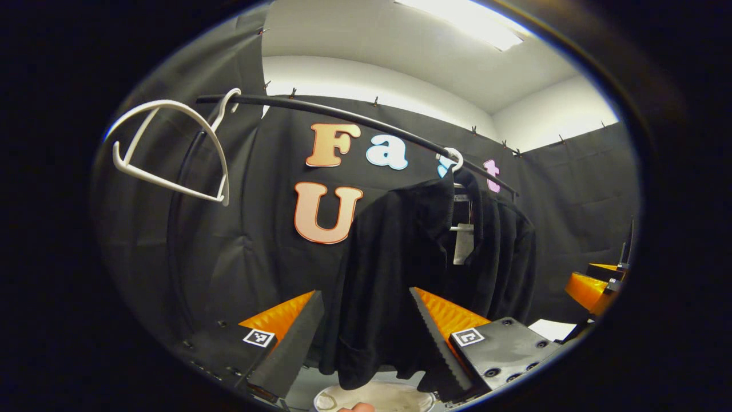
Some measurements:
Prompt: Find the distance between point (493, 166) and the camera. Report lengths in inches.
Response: approx. 38.9 inches

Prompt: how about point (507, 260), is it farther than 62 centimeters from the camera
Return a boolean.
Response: false

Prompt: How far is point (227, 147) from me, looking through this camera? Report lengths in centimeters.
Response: approx. 65.2 centimeters

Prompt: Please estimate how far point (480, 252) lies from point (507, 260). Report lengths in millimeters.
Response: approx. 63 millimeters

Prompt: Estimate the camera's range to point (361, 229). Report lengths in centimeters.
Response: approx. 41.0 centimeters

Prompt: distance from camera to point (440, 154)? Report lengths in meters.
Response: approx. 0.387 meters

